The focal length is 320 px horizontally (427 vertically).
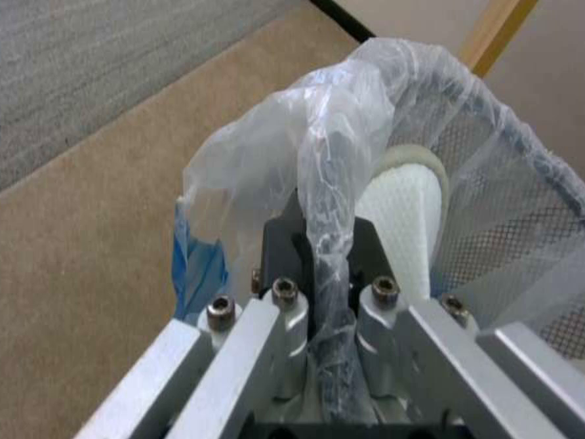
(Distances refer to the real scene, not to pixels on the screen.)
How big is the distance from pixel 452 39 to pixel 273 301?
1.223 metres

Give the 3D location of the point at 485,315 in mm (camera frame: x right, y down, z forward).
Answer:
(135, 51, 225)

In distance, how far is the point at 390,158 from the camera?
17.3 centimetres

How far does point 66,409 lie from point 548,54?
1.361 metres

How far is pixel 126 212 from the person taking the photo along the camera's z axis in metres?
0.524

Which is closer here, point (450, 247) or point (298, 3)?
point (450, 247)

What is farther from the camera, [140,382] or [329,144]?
[329,144]

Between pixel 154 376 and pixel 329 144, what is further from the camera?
pixel 329 144

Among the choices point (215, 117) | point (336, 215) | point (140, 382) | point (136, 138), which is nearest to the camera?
point (140, 382)

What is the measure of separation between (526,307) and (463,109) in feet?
0.360

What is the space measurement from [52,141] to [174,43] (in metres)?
0.367

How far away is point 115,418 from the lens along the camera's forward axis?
0.062m

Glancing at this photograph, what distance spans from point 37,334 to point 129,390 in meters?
0.449

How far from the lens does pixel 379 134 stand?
0.427ft

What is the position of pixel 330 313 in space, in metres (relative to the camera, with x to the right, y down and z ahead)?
(0.012, 0.022, 0.100)

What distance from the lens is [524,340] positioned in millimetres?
76

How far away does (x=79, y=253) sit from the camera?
464 mm

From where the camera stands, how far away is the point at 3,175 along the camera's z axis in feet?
1.561

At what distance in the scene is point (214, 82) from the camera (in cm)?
77.6

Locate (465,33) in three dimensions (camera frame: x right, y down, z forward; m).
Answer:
(0.573, -0.465, 1.058)

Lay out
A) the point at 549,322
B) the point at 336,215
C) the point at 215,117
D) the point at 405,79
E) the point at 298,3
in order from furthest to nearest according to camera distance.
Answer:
the point at 298,3, the point at 215,117, the point at 549,322, the point at 405,79, the point at 336,215

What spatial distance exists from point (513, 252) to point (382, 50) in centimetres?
14.3

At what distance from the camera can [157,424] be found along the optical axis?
0.067 metres
